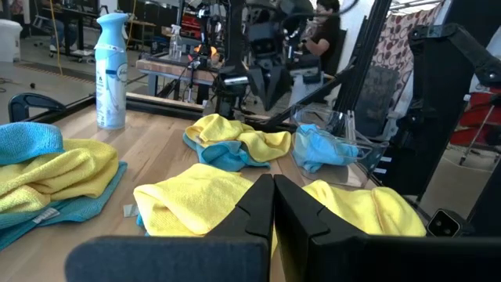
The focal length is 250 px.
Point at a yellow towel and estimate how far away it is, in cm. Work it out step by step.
Position in the image: (214, 129)
Opposite edges: (191, 126), (288, 150)
Size in the image = √((288 − 191)² + (150 − 126)²) = 100 px
Physical size ≈ 24.2 cm
Depth = focal length × physical size / size in the image = 250 × 24.2 / 100 = 60.5 cm
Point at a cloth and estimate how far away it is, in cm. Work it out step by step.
Position in the image: (318, 150)
Opposite edges: (295, 139), (344, 165)
Size in the image = √((344 − 295)² + (165 − 139)²) = 55 px
Physical size ≈ 12.7 cm
Depth = focal length × physical size / size in the image = 250 × 12.7 / 55 = 57.7 cm
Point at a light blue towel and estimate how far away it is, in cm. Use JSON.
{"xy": [30, 139], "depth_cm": 31.8}
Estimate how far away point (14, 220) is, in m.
0.260
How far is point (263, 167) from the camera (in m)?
0.544
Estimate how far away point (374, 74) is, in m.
2.770
